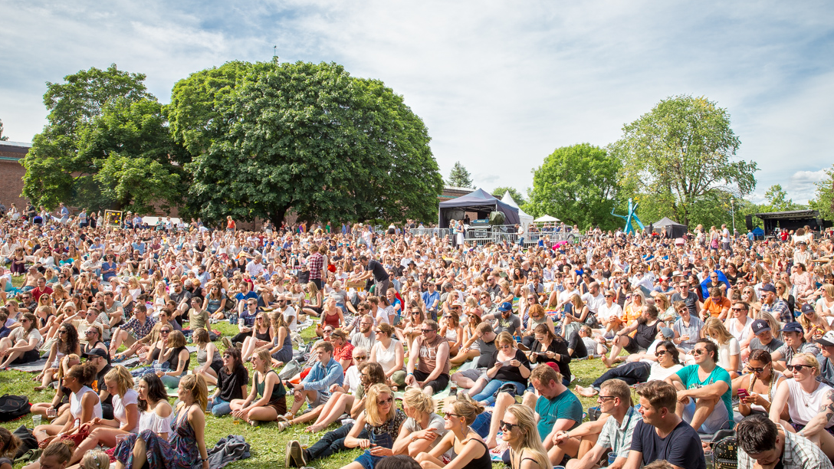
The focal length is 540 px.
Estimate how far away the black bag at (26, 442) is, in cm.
547.7
